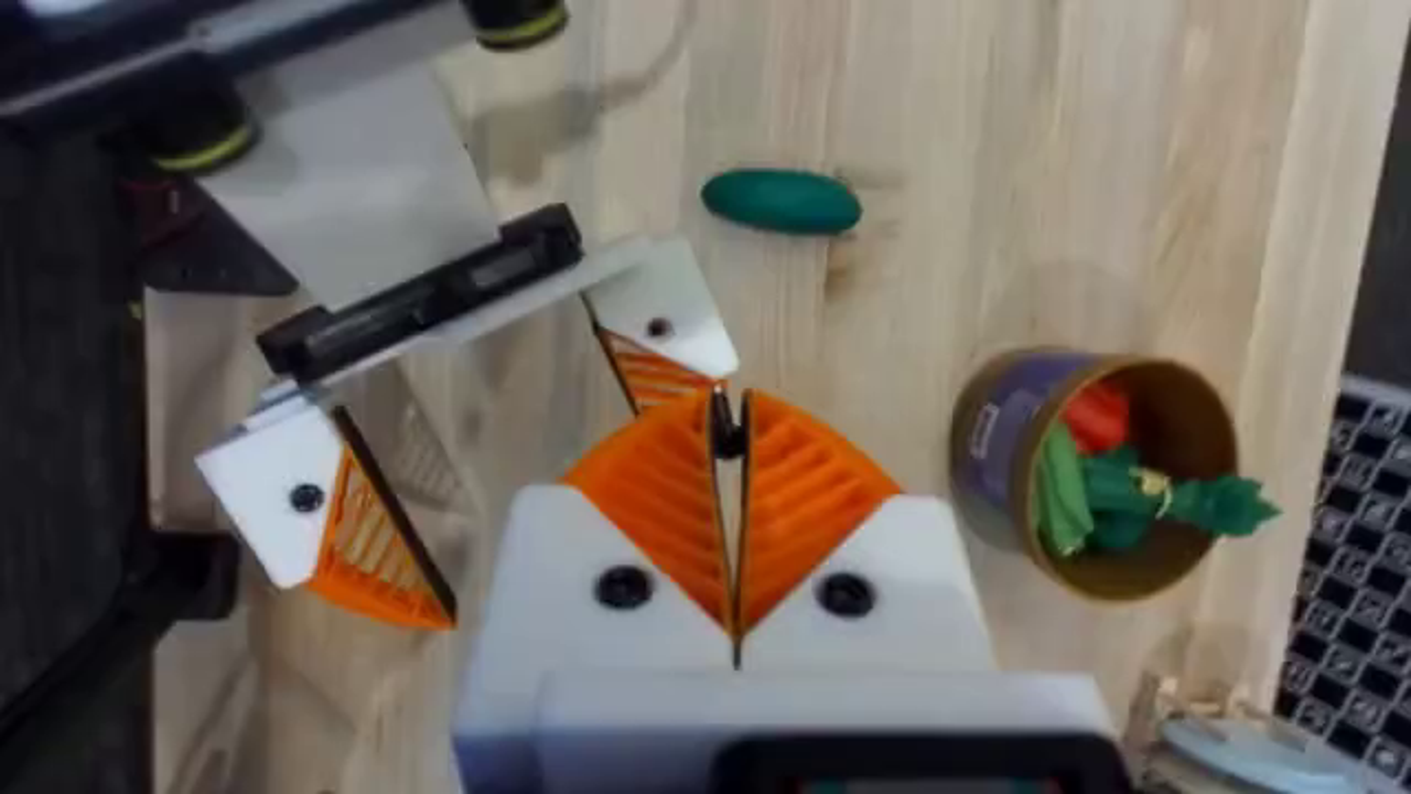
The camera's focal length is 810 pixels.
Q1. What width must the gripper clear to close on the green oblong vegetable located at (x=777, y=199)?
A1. 3.2 centimetres.

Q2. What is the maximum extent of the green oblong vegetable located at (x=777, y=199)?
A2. 8.8 centimetres.

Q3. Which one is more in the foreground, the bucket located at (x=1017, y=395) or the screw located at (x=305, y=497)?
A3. The screw.

